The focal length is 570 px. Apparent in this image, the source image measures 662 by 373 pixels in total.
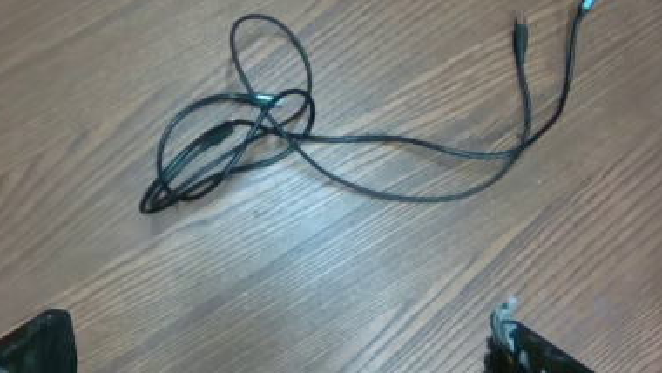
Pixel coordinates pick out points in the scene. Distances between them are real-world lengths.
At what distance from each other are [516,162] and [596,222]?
0.291ft

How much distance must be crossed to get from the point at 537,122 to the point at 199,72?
1.066 feet

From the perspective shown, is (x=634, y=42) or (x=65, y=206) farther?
(x=634, y=42)

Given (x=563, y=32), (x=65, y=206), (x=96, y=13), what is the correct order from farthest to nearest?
(x=563, y=32)
(x=96, y=13)
(x=65, y=206)

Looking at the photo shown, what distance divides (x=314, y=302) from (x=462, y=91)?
0.794 ft

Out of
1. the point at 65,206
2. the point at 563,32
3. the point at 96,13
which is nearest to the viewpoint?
the point at 65,206

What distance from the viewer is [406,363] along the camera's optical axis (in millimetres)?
501

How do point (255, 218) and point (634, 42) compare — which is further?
point (634, 42)

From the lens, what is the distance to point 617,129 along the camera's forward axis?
55.7 centimetres

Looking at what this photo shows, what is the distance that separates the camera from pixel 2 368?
71mm

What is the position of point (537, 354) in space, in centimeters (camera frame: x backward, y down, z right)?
(-8.4, 2.4, 2.9)

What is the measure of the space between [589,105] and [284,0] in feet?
1.02

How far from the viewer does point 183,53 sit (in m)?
0.53

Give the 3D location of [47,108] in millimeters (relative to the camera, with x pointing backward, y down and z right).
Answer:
(-506, -72, -265)

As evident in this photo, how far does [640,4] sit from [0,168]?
0.64 metres

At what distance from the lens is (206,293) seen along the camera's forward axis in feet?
1.62

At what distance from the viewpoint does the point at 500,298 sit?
1.699 feet

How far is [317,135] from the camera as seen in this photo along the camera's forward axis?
0.53 m

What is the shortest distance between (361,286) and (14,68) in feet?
1.25

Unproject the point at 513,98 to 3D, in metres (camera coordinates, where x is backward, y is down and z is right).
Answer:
(-0.551, -0.085, 0.173)

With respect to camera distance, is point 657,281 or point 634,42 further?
point 634,42

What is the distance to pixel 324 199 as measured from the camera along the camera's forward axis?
51.7cm

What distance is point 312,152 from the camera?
0.52 meters
